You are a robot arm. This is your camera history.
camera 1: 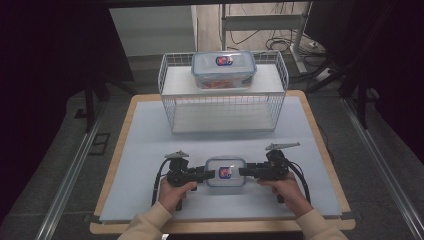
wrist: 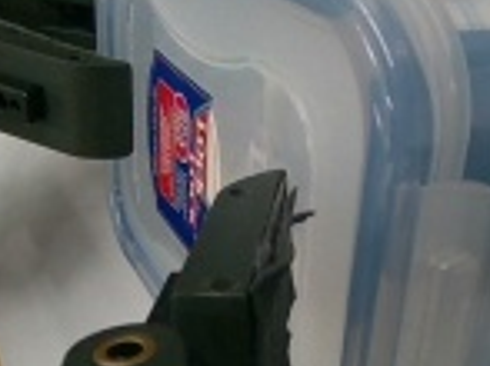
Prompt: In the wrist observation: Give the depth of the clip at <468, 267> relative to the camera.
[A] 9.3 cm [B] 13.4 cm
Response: A

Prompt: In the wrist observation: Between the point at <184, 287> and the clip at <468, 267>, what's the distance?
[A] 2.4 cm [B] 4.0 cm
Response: B

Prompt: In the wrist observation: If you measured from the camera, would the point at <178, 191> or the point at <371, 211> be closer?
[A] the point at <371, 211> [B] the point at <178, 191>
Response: A

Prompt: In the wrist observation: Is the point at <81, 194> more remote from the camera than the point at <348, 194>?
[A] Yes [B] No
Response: A

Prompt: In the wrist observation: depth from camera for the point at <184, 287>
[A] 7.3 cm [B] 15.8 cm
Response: A

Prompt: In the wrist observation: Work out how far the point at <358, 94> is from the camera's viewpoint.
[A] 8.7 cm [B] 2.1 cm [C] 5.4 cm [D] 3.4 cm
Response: A

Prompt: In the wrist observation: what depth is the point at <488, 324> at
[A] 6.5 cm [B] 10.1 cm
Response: B

